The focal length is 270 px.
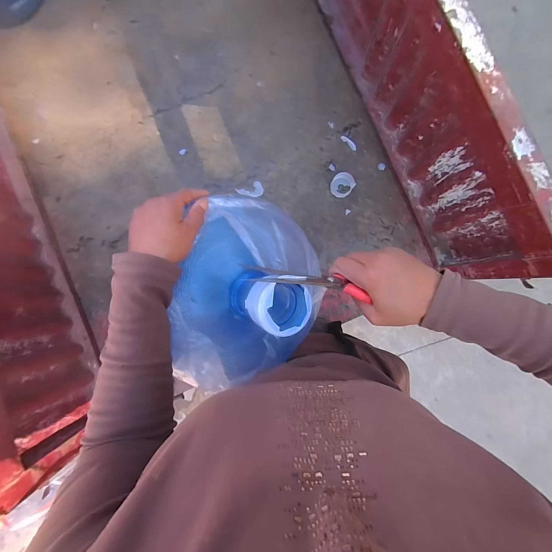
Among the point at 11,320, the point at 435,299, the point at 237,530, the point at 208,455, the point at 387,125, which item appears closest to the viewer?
the point at 237,530

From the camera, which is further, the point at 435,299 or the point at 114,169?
the point at 114,169

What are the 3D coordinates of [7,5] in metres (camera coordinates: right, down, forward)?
(-0.668, -0.672, 0.673)

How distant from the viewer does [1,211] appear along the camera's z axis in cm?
64.3

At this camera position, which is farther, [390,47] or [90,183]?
[90,183]

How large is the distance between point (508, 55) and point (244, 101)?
1352 millimetres

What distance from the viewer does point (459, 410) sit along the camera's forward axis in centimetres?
127.0

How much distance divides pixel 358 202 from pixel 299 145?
0.737 ft

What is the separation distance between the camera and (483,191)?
52.0cm

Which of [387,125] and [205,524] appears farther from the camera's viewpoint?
[387,125]

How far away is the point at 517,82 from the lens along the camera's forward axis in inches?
49.14

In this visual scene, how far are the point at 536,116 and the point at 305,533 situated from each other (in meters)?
1.813

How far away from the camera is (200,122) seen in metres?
0.742

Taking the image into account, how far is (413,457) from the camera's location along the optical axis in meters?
0.169

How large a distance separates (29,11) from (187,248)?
95.6 centimetres

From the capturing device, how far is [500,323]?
9.53 inches

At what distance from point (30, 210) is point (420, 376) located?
1583 mm

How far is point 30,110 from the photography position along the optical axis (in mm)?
744

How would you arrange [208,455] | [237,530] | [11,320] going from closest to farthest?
[237,530] < [208,455] < [11,320]

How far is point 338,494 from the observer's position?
0.155 metres

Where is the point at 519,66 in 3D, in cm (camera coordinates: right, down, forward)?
(109.9, -94.5, 122.0)

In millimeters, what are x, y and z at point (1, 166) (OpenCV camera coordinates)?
(-710, -282, 699)

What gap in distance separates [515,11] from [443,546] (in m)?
1.814
